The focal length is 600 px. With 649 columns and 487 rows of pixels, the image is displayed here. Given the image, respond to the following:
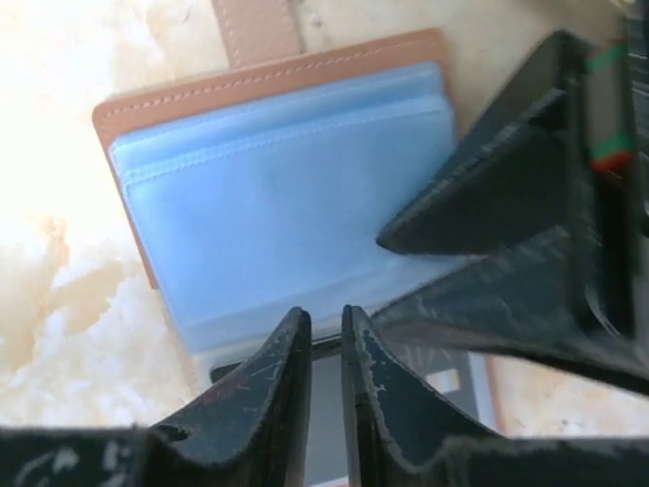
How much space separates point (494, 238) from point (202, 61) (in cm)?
9.8

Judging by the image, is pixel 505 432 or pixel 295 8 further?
pixel 505 432

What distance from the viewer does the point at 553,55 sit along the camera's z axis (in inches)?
5.17

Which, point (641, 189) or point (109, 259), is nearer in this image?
point (641, 189)

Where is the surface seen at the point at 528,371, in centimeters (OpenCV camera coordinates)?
(7.5, 4.7, 21.6)

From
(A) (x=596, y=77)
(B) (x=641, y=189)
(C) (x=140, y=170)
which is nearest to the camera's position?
(B) (x=641, y=189)

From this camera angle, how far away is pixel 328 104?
0.547 feet

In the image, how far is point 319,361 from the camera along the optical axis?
0.194 m

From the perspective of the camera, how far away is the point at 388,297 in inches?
7.49

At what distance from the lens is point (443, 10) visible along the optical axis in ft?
0.568

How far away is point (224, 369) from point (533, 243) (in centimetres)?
11.9

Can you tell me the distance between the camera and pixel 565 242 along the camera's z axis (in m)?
0.105

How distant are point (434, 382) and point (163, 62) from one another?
134mm

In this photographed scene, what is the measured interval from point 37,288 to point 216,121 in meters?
0.080

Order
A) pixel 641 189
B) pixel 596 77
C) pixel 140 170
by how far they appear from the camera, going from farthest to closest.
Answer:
1. pixel 140 170
2. pixel 596 77
3. pixel 641 189

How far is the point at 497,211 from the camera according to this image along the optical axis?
157mm

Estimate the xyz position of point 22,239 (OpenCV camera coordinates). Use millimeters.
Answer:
(-92, -1, 182)

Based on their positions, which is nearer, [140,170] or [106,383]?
[140,170]

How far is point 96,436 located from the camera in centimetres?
3.4

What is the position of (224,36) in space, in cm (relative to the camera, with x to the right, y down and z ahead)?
(-2.8, -5.9, 17.0)

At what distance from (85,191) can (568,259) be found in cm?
13.9

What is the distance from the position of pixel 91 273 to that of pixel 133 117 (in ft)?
0.171

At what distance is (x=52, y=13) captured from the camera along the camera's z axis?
0.164 metres
